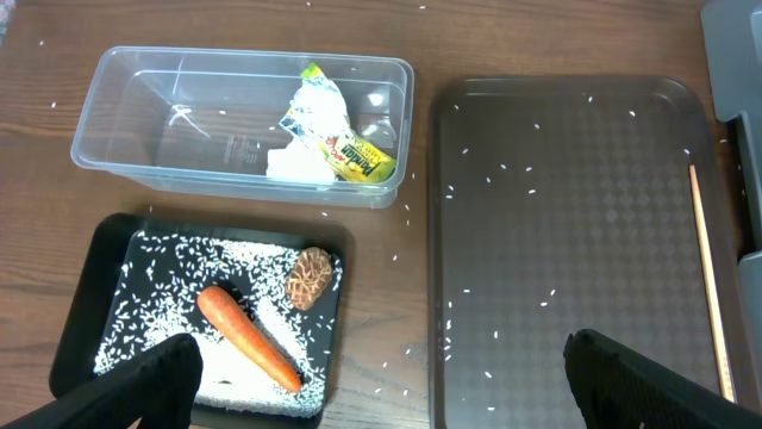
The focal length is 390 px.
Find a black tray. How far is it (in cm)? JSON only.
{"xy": [586, 238], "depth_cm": 40.0}
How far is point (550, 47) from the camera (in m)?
0.465
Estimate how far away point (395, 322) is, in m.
0.394
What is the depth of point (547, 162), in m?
0.423
